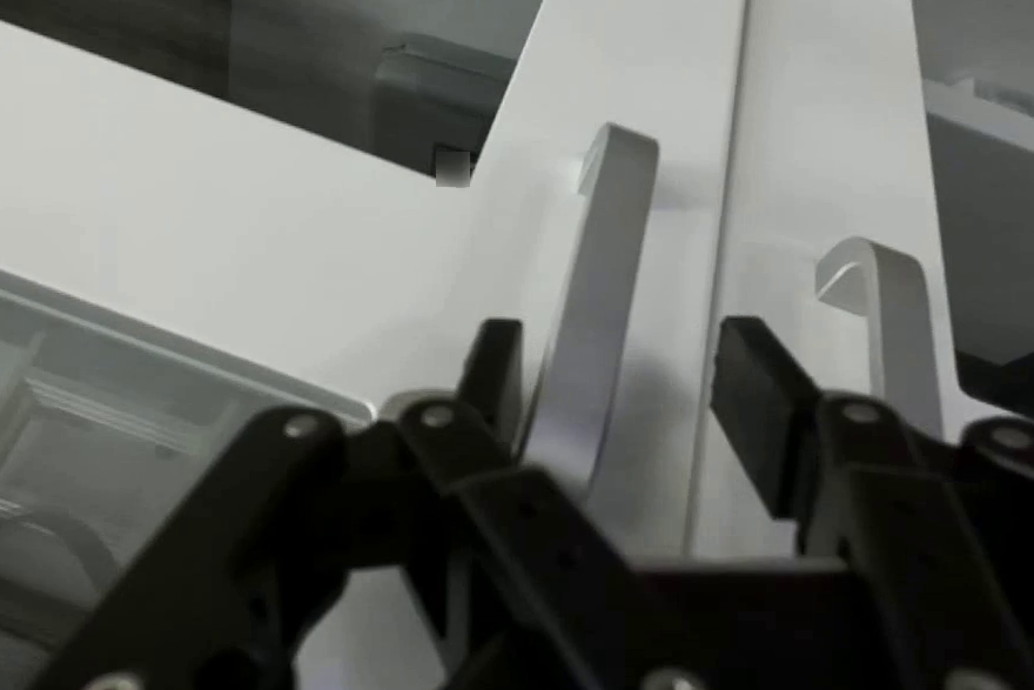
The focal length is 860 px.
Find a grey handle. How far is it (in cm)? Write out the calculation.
Location: (568, 413)
Opposite edges: (560, 303), (628, 318)
Span in the image = √((628 - 560)² + (318 - 303)²) = 70 px
True span ≈ 1.3 cm
Depth = focal length · true span / span in the image = 860 · 1.3 / 70 = 16.0 cm
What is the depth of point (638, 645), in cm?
7.4
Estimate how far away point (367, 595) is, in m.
0.151
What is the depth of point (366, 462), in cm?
12.0
